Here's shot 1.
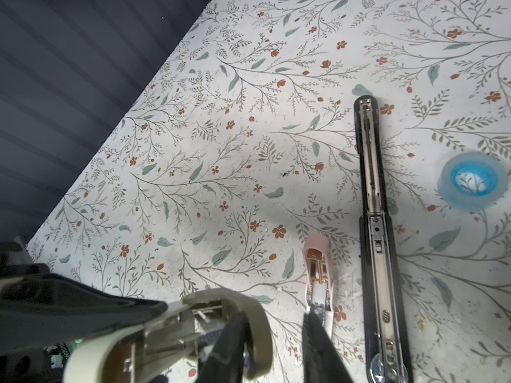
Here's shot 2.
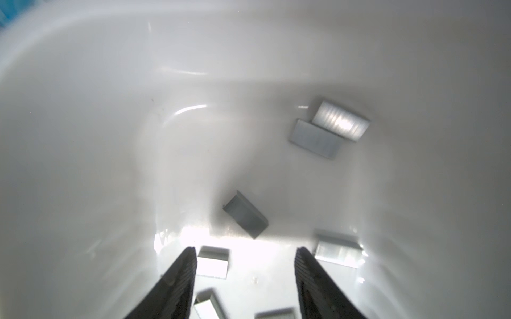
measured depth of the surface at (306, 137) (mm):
99
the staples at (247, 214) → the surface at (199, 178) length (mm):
35
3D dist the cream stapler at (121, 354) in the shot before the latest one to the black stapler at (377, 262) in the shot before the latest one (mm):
203
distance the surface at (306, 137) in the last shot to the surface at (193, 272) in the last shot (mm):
88
